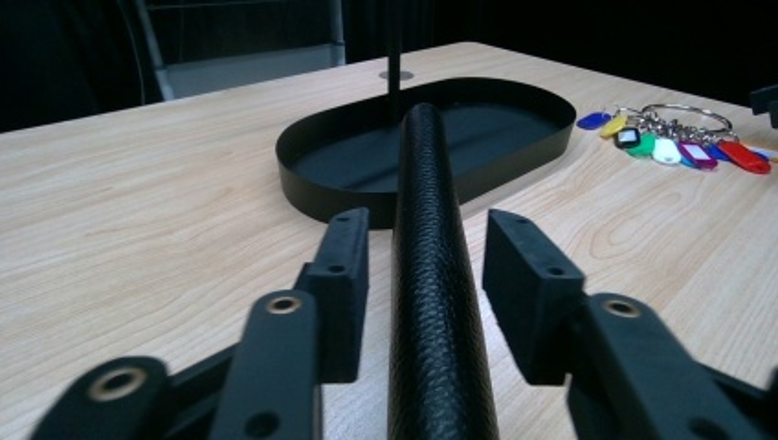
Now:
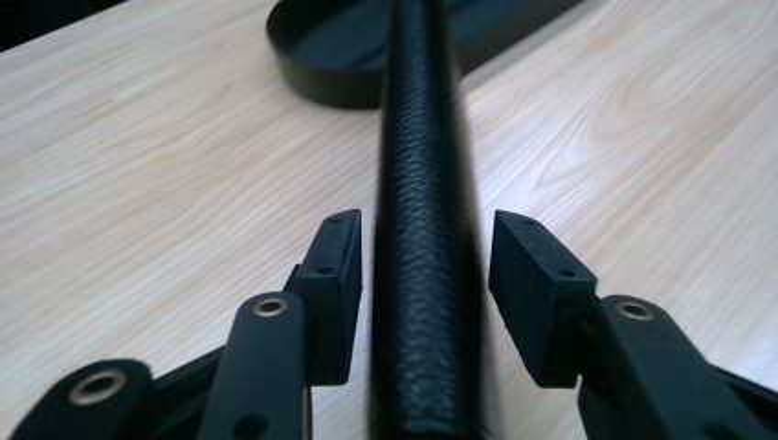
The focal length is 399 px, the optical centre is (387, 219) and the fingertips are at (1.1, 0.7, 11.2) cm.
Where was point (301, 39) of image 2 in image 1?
[303, 159]
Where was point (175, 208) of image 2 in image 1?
[153, 302]
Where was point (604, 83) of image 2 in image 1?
[573, 230]
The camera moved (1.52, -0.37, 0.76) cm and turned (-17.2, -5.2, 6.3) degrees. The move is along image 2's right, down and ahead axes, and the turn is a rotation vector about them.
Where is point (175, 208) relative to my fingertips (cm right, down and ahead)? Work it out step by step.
Match in image 1: (153, 302)
Lens distortion: small
Corrected for the turn = (153, 302) rotated by (17.2, 5.2, -6.3) degrees = (208, 202)
Parallax in x = 208 - 175 = 33 px
Pixels from centre = 208 - 387 = -179 px
Depth = (focal length * move right - pixels from centre * move ahead) / parallax = (399 * 1.52 - (-179) * 0.76) / 33 = (606.48 - (-136.04)) / 33 = 742.52 / 33 = 22.5 cm
Right of the camera = (x - centre x) * depth / focal length = (175 - 387) * 22.5 / 399 = -12.0 cm
Down from the camera = (y - centre y) * depth / focal length = (208 - 219) * 22.5 / 399 = -0.6 cm
From the fingertips = (right, down, depth) - fingertips = (-12.0, -0.6, 22.5) - (1.1, 0.7, 11.2) = (-13.1, -1.3, 11.3) cm
Would closing now pinch that exact spot? no
